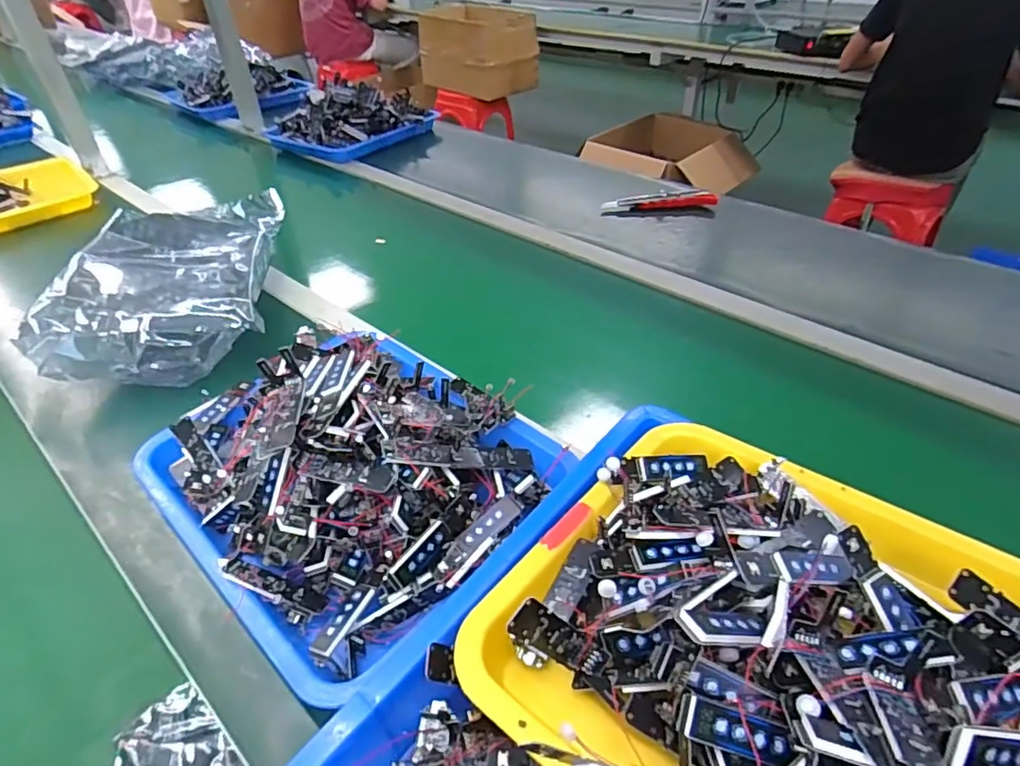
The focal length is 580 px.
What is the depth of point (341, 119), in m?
1.222
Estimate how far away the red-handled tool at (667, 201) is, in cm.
95.2
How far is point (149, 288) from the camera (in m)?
0.687
